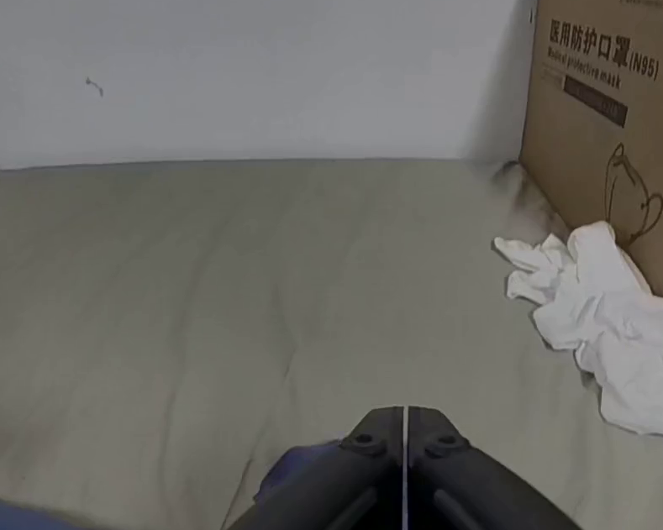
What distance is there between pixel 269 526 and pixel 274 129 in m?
0.954

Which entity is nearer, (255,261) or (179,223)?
(255,261)

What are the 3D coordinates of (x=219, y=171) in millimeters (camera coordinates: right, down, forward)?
(-220, -177, 906)

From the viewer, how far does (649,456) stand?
1.073 feet

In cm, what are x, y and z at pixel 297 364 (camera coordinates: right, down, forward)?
(-3.5, 9.7, 45.9)

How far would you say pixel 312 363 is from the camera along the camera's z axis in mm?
462

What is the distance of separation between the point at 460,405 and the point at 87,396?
0.349 m

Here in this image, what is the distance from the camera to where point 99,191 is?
844mm

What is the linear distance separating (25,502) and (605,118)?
30.83 inches

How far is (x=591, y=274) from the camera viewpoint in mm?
494

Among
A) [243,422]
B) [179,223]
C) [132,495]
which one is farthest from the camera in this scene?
[179,223]

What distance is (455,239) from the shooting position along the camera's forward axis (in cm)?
65.7

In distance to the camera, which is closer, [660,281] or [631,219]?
[660,281]

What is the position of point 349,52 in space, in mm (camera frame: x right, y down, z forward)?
(28, -412, 870)

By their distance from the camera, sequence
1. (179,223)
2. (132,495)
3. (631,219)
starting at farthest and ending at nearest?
1. (179,223)
2. (631,219)
3. (132,495)

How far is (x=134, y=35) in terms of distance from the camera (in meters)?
0.864

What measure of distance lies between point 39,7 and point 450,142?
95.8 cm

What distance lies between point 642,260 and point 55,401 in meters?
0.654

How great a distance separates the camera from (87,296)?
0.560m

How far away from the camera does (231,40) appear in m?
0.867

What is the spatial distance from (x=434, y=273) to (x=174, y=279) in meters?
0.329

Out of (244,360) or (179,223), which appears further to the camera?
(179,223)

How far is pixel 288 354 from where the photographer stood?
0.473 metres
